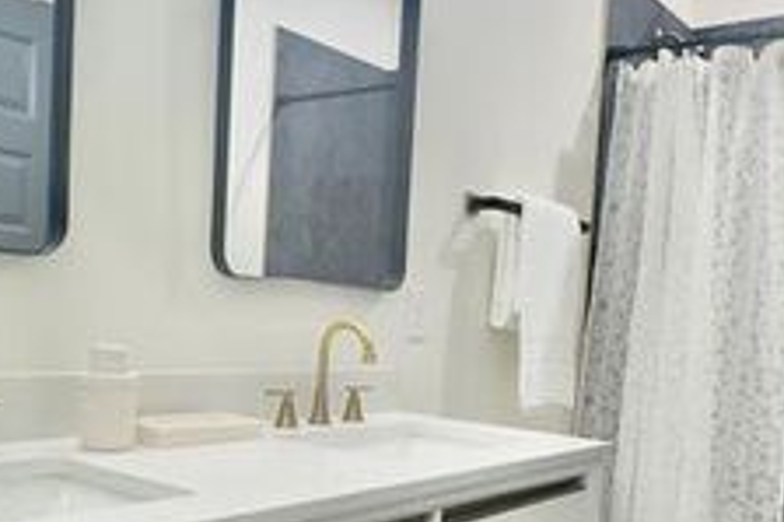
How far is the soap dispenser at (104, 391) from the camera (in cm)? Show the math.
Endpoints: (108, 343), (108, 452)
Actual size ≈ 15.8 cm
Apparent size = 452 − 343 = 109 px
Focal length ≈ 900 px
Depth = focal length × actual size ÷ apparent size = 900 × 15.8 ÷ 109 = 130.5 cm
